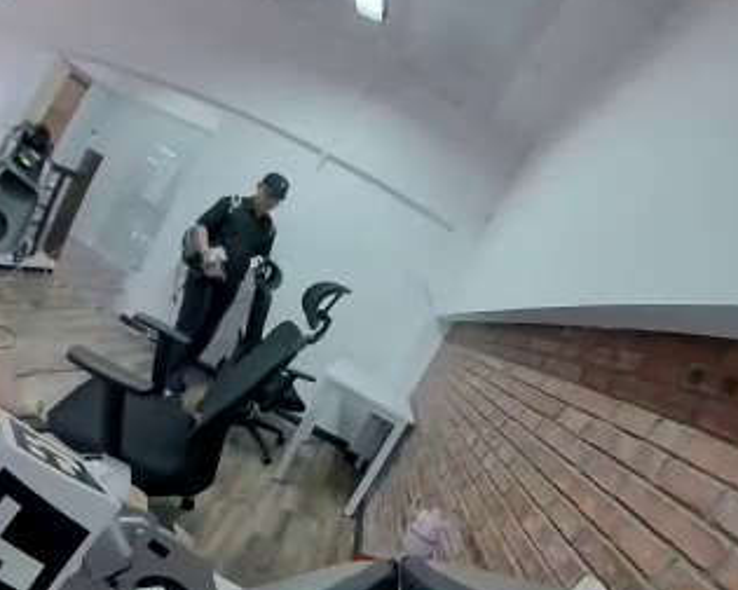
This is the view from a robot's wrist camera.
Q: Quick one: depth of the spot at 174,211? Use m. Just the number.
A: 3.12
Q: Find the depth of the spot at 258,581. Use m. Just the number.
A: 1.17
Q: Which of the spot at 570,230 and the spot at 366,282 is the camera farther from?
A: spot at 366,282
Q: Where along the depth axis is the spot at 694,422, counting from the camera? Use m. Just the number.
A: 0.43
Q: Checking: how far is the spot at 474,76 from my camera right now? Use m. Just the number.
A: 2.81
